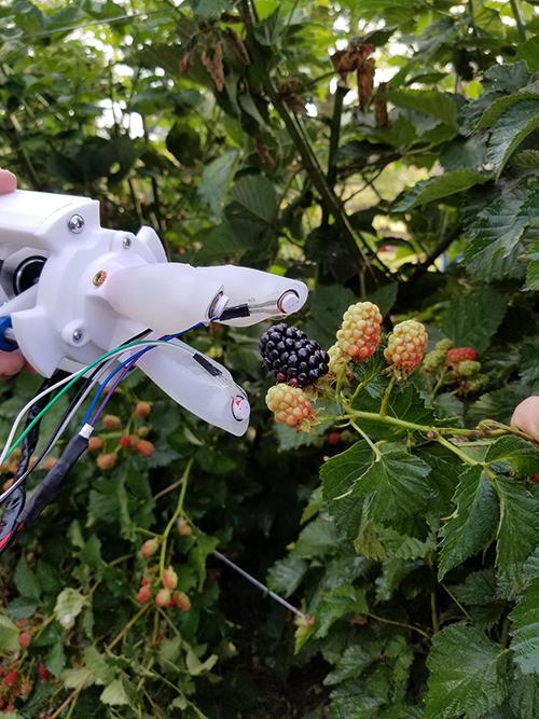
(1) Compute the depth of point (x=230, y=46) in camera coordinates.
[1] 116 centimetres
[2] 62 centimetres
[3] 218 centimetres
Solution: [2]
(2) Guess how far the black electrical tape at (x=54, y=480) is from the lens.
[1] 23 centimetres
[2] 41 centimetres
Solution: [2]
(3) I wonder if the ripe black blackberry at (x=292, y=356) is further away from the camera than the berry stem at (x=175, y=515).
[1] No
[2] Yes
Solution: [1]
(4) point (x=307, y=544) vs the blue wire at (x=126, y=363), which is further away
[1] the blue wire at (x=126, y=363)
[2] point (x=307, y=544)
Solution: [2]
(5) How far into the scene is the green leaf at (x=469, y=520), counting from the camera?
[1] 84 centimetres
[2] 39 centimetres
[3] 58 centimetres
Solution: [2]
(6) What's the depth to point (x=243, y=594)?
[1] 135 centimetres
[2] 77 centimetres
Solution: [2]
